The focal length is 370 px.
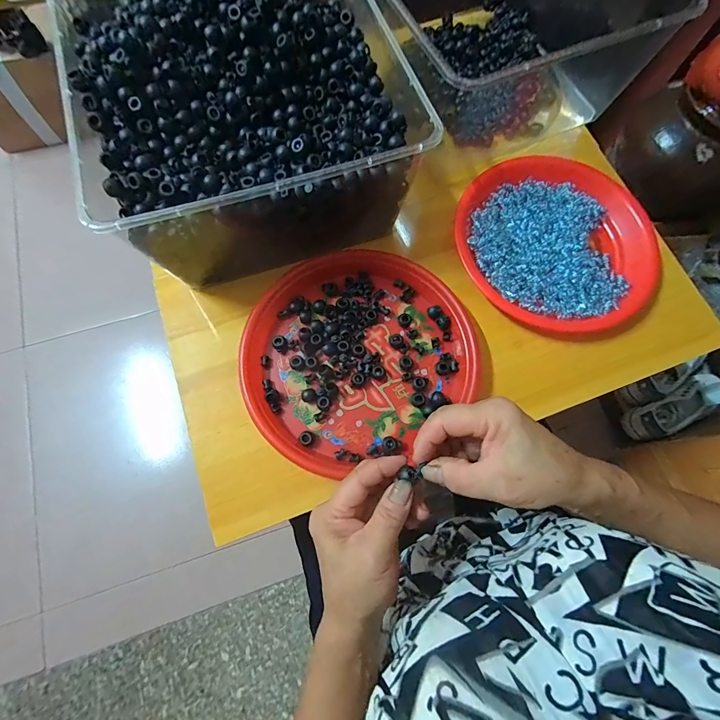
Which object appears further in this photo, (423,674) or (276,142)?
(276,142)

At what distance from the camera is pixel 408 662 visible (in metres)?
0.207

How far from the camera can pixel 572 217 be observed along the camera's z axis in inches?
17.37

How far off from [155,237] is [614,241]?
0.504m

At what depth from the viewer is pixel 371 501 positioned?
286 millimetres

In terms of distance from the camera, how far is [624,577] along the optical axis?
0.643 feet

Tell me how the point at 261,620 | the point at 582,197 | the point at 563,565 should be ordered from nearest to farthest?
the point at 563,565 < the point at 582,197 < the point at 261,620

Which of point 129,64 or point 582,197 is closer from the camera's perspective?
point 129,64

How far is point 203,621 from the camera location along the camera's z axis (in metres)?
0.764

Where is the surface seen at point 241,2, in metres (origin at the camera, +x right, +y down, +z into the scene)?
(-0.111, -0.335, 0.343)

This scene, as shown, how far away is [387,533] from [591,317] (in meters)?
0.322

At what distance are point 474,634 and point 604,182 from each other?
0.503 meters

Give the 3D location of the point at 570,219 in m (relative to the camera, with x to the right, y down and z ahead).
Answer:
(0.252, -0.169, 0.439)

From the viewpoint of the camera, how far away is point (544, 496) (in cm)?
22.7

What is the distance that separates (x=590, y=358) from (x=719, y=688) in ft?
1.019

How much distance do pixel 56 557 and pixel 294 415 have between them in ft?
2.856

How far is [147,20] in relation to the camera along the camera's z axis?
0.333m

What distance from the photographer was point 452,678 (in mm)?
185

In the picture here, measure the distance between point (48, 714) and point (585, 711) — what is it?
103.4 cm

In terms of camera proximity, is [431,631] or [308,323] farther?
[308,323]

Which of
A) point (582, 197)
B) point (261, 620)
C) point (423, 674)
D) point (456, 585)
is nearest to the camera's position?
point (423, 674)

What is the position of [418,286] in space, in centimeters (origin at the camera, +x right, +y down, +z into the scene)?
(6.5, -8.1, 40.7)

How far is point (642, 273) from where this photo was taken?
41.8cm
